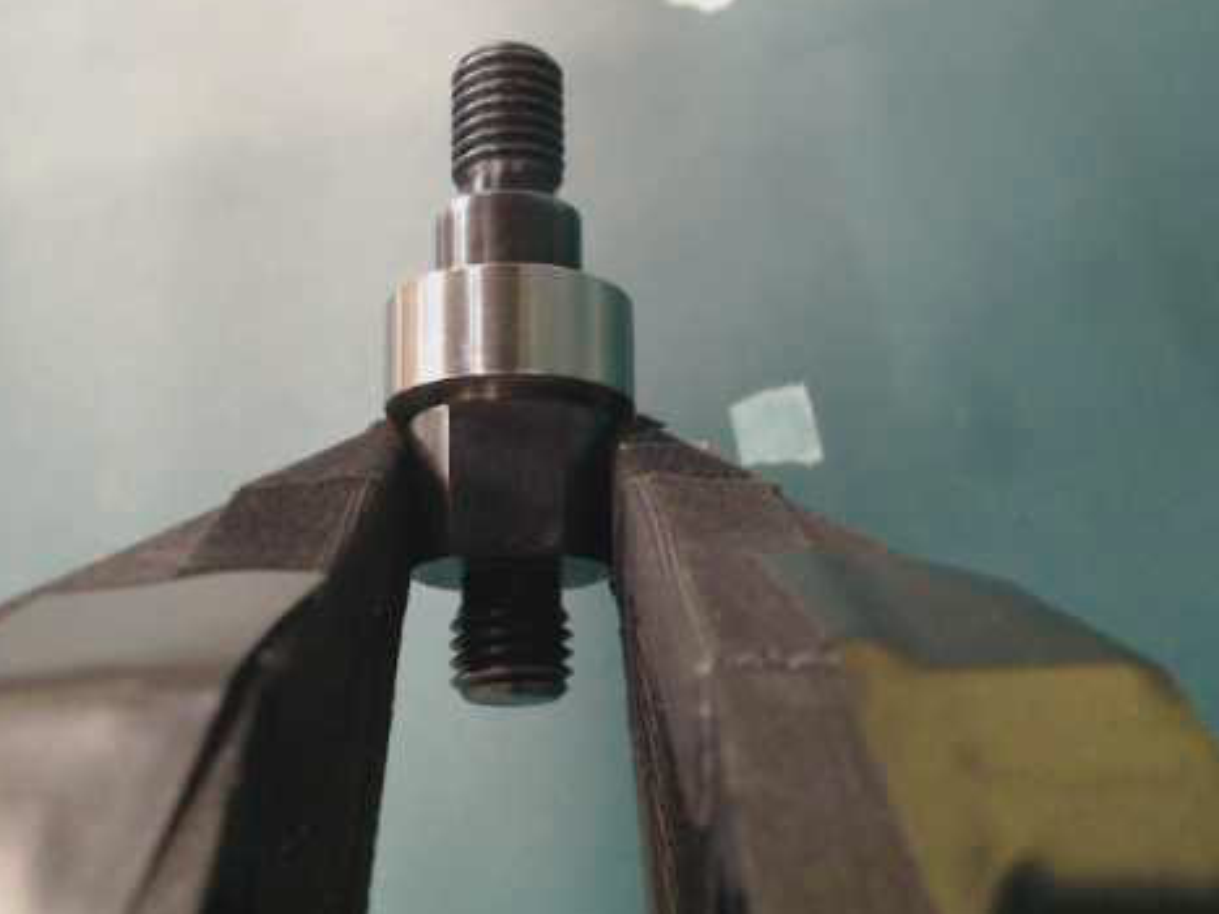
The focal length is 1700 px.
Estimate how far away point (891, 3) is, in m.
0.247
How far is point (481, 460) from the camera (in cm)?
15.1
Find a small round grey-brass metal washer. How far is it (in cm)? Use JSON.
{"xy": [468, 319], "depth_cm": 15.5}
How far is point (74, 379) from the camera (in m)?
0.265
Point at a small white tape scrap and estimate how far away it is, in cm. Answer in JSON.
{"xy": [776, 432], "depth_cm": 23.1}
